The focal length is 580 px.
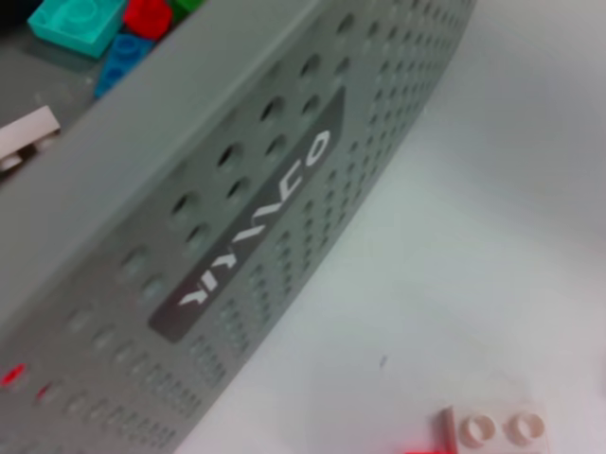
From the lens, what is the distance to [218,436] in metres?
0.19

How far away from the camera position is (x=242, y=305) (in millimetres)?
139

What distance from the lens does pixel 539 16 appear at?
0.869 feet

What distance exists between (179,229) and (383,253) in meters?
0.14

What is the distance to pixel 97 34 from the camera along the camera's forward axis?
24.4 cm

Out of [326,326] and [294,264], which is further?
[326,326]

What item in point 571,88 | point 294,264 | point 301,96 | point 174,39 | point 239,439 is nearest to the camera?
point 174,39

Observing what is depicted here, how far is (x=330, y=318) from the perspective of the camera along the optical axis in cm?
20.9

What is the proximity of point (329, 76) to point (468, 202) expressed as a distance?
0.463 ft

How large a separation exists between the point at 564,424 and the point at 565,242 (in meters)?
0.07

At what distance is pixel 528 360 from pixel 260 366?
3.70 inches

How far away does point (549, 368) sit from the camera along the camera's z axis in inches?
8.00

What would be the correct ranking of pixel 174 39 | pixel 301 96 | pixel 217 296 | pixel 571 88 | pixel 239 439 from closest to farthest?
pixel 174 39, pixel 301 96, pixel 217 296, pixel 239 439, pixel 571 88

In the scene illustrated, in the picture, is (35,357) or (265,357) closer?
(35,357)

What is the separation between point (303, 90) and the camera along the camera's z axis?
0.308ft

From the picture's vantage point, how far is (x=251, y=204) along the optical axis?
0.10 m

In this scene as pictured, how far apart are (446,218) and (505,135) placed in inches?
1.83

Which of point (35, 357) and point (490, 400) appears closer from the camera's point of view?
point (35, 357)

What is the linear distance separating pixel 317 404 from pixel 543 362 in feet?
0.27

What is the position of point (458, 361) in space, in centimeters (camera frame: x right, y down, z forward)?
(5.7, 4.6, 20.4)

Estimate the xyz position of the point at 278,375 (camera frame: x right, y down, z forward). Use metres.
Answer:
(-0.006, 0.050, 0.201)

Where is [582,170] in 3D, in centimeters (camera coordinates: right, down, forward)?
(11.4, -2.4, 23.3)

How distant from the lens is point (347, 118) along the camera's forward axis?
127 millimetres
